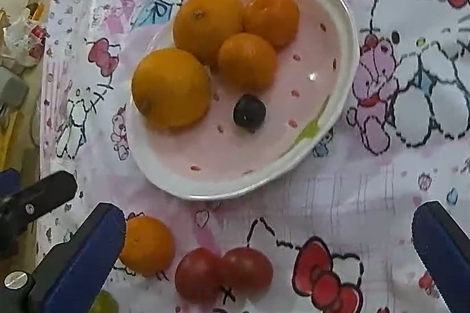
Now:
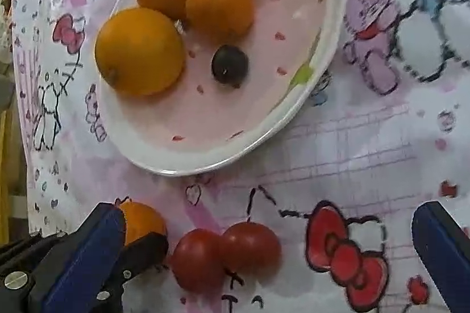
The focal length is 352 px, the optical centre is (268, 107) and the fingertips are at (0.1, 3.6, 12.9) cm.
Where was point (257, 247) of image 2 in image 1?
[252, 269]
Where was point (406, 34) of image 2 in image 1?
[400, 106]
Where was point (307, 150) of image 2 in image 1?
[306, 193]
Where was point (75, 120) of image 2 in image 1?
[100, 137]
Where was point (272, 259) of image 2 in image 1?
[263, 281]
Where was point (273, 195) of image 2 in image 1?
[272, 227]
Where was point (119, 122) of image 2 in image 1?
[144, 147]
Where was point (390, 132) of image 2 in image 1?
[377, 185]
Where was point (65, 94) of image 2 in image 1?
[93, 112]
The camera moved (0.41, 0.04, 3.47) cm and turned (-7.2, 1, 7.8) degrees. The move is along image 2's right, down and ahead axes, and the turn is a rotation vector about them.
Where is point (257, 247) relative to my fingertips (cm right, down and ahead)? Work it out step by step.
Same point in image 1: (252, 269)
Lens distortion: too large to triangulate
Depth by eye: about 16.7 cm
Right of the camera: about -0.6 cm
Down from the camera: about 7.1 cm
From the fingertips = (right, down, depth) - fingertips = (-0.6, 7.1, 16.7) - (0.1, 3.6, 12.9) = (-0.7, 3.5, 3.8) cm
If I closed now, would that point be between the fingertips? no
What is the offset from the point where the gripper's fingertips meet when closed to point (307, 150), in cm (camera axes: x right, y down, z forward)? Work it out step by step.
Same point in image 1: (306, 193)
Lens distortion: small
With the camera's turn undone = (306, 193) rotated by (7.2, -1, -7.8) degrees = (307, 142)
Disparity in y = 142 - 150 = -8 px, too small to triangulate
Depth by eye: about 18.1 cm
Right of the camera = (x - centre x) * depth / focal length = (307 - 268) * 18.1 / 352 = 2.0 cm
Down from the camera = (y - centre y) * depth / focal length = (150 - 107) * 18.1 / 352 = 2.2 cm
From the fingertips = (right, down, depth) - fingertips = (2.0, 2.2, 18.1) - (0.1, 3.6, 12.9) = (1.9, -1.4, 5.2) cm
If I closed now, would that point be between the fingertips? no
